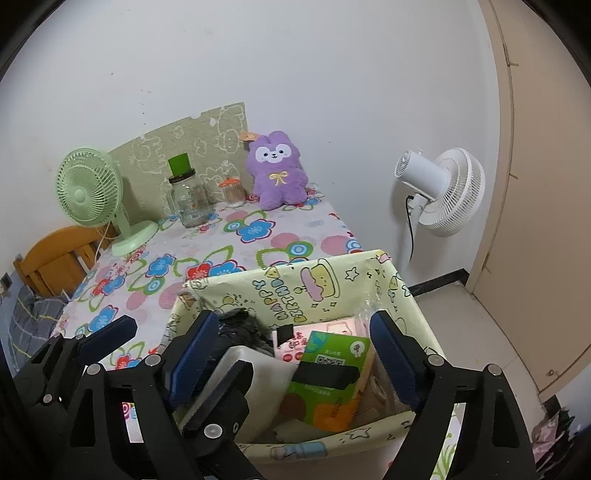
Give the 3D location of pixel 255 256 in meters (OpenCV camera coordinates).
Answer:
(-0.066, 0.006, 0.395)

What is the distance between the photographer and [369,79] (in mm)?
508

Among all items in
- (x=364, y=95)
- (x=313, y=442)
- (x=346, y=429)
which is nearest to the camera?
(x=313, y=442)

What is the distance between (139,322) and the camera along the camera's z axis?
294mm

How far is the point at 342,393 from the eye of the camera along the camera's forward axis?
0.125 meters

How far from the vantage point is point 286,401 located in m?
0.142

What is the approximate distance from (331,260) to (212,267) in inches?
10.22

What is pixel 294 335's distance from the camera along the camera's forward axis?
7.80 inches

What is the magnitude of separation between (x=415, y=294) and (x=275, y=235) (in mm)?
998

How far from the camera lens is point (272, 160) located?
522 millimetres

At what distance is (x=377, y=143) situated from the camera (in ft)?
2.073

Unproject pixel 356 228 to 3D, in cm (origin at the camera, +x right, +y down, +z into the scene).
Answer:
(22.4, -8.9, 79.5)

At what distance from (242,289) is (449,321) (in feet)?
3.860

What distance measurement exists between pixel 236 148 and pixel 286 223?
0.988 ft

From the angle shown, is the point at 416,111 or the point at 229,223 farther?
the point at 416,111

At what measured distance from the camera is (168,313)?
307 mm

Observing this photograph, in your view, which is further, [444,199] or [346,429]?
[444,199]
